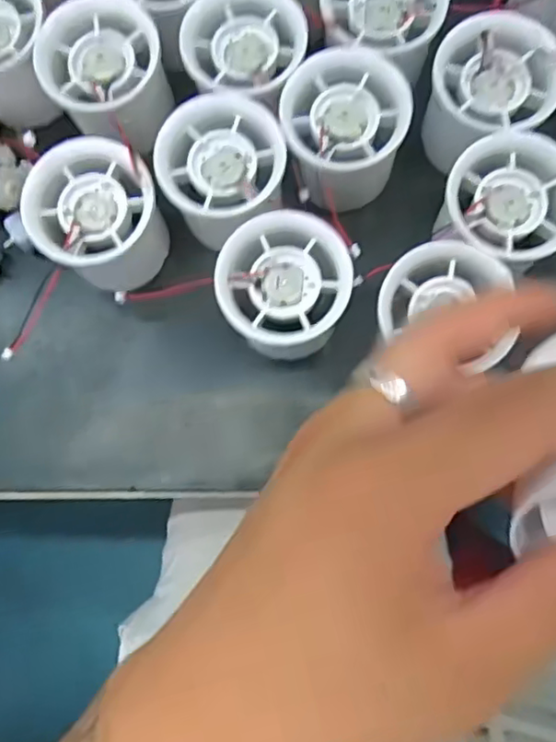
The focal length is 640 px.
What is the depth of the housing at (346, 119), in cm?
29.6
